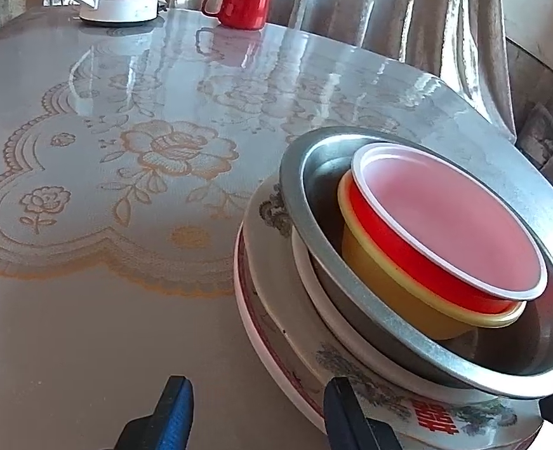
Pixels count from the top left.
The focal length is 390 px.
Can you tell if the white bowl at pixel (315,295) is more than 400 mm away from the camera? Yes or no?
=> No
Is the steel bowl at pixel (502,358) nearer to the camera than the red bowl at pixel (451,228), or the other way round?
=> The steel bowl
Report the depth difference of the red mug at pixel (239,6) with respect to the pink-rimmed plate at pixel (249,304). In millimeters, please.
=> 480 mm
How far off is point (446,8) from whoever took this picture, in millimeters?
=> 1496 mm
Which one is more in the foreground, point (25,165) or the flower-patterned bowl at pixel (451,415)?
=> The flower-patterned bowl at pixel (451,415)
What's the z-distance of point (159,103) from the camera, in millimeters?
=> 345 mm
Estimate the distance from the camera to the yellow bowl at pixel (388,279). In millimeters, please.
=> 149 mm
